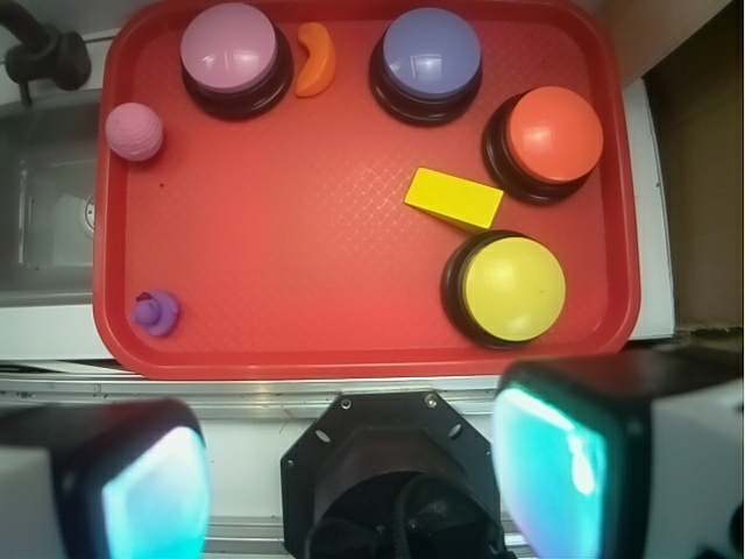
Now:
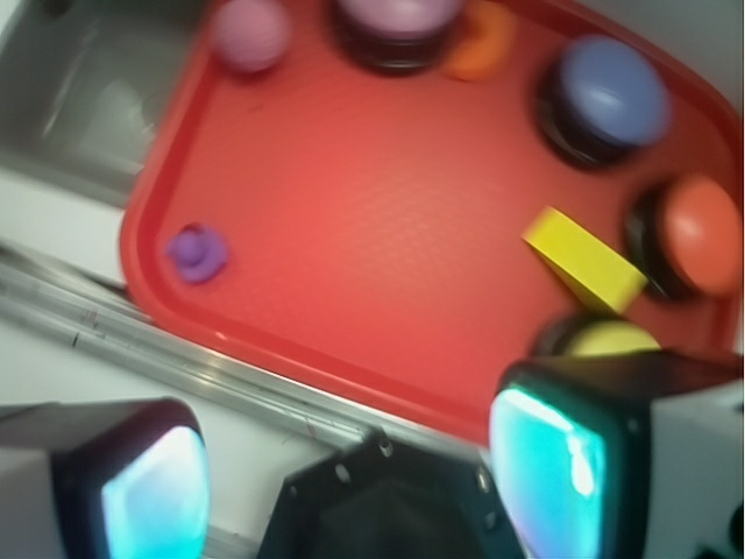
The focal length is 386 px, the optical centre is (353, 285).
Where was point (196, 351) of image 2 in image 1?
[183, 386]
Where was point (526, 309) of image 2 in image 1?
[427, 256]
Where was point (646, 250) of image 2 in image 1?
[505, 172]
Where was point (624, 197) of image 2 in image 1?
[479, 133]
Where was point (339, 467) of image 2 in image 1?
[318, 432]
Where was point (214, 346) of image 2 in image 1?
[196, 377]
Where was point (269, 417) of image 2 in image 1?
[257, 416]
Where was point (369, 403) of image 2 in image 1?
[327, 376]
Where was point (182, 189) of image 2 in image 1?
[129, 268]
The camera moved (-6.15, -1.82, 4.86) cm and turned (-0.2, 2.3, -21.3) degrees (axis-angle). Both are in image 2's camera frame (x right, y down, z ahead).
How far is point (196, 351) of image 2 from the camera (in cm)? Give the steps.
In image 1: (183, 386)
Lens distortion: small
With the camera's turn undone = (183, 386) rotated by (0.2, -2.3, 21.3) degrees = (139, 314)
Disparity in x = 139 − 196 = -57 px
Pixels from centre = 139 − 353 = -214 px
Depth = (focal length × move right − pixels from centre × move ahead) / disparity = (386 × (-6.15) − (-214) × 4.86) / (-57) = (-2373.9 − (-1040.04)) / (-57) = -1333.86 / (-57) = 23.4 cm
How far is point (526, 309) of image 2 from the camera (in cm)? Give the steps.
In image 1: (427, 256)
Lens distortion: small
With the camera's turn undone = (427, 256) rotated by (0.2, -2.3, 21.3) degrees = (417, 281)
Disparity in x = 417 − 526 = -109 px
Pixels from centre = 417 − 353 = 64 px
Depth = (focal length × move right − pixels from centre × move ahead) / disparity = (386 × (-6.15) − 64 × 4.86) / (-109) = (-2373.9 − 311.04) / (-109) = -2684.94 / (-109) = 24.6 cm
